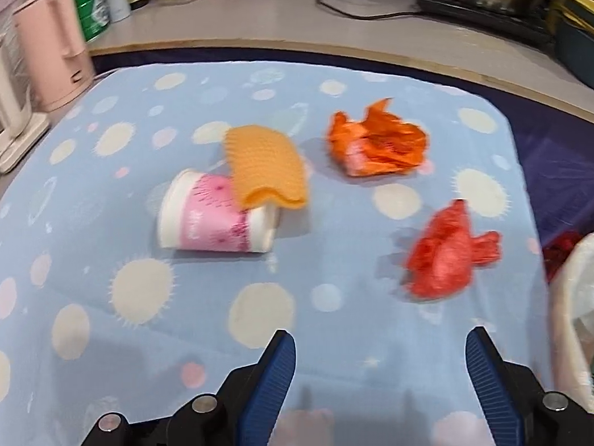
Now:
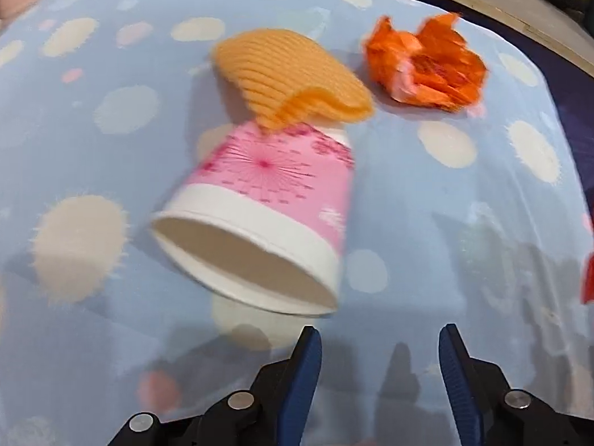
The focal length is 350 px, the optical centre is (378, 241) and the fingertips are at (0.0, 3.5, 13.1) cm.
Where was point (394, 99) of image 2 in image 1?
[350, 174]
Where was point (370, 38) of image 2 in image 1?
[329, 131]
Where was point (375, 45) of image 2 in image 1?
[331, 136]
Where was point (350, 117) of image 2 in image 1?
[294, 206]
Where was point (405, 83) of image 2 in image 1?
[354, 162]
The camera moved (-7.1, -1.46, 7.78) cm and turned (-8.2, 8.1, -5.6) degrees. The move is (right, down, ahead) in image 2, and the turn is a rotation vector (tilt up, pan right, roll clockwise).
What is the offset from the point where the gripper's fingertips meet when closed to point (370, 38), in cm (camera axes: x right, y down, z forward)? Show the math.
Match in image 1: (329, 131)
Lens distortion: noticeable, but triangulation still works here
With the camera's turn undone = (329, 131) rotated by (8.2, -8.1, 5.6) degrees = (287, 61)
Shift in x = 287 - 370 = -83 px
Pixels from centre = 287 - 378 = -91 px
Depth = (focal length * move right - pixels from centre * move ahead) / shift = (350 * (-7.1) - (-91) * 7.78) / (-83) = (-2485 - (-707.98)) / (-83) = -1777.02 / (-83) = 21.4 cm
Right of the camera ~ -0.5 cm
Down from the camera ~ -14.1 cm
Offset = (right, down, depth) - fingertips = (-0.5, -14.1, 21.4) - (0.0, 3.5, 13.1) = (-0.5, -17.6, 8.3) cm
Between the fingers? no
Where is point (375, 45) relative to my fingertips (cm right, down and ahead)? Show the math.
Match in image 1: (331, 136)
Lens distortion: noticeable, but triangulation still works here
With the camera's turn undone = (331, 136) rotated by (8.2, -8.1, 5.6) degrees = (289, 67)
Shift in x = 289 - 375 = -86 px
Pixels from centre = 289 - 378 = -89 px
Depth = (focal length * move right - pixels from centre * move ahead) / shift = (350 * (-7.1) - (-89) * 7.78) / (-86) = (-2485 - (-692.42)) / (-86) = -1792.58 / (-86) = 20.8 cm
Right of the camera ~ -0.2 cm
Down from the camera ~ -13.1 cm
Offset = (right, down, depth) - fingertips = (-0.2, -13.1, 20.8) - (0.0, 3.5, 13.1) = (-0.2, -16.6, 7.7) cm
Between the fingers? no
